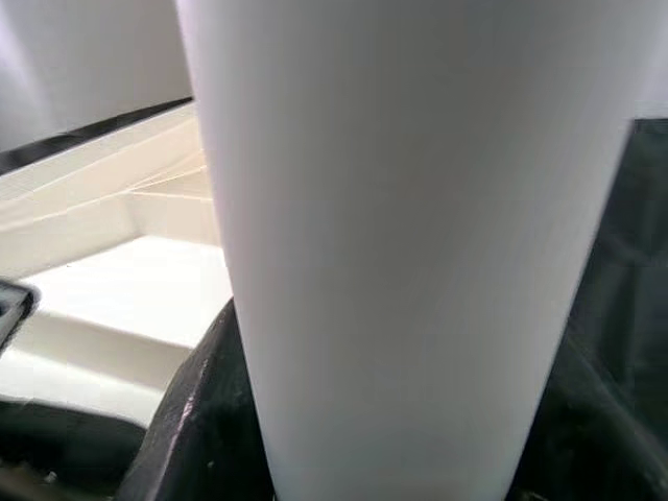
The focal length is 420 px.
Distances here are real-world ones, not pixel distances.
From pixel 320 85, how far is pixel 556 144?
0.99 inches

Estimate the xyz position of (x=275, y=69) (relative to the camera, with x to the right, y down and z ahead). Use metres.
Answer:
(-0.006, -0.017, 0.040)

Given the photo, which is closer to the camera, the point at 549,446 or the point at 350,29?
the point at 350,29

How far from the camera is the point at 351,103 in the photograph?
40mm

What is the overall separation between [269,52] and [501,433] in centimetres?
5.4

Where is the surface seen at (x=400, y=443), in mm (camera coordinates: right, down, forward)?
(9, 26, 54)

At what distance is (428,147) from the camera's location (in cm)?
4.2

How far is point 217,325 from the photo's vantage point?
0.232ft

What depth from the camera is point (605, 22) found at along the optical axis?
0.126 feet

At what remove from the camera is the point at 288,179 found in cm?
4.5

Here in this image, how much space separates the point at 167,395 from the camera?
6.2cm

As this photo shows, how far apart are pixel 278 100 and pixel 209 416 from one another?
4.1 cm

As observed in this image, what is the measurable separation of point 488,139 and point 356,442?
0.04 m

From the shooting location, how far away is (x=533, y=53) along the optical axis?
0.127 feet

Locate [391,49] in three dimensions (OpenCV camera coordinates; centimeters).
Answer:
(0.5, -1.7, 3.7)

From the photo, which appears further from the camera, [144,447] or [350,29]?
[144,447]

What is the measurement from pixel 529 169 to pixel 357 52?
2.2 cm

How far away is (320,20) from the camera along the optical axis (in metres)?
0.04

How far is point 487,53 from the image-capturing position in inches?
1.50
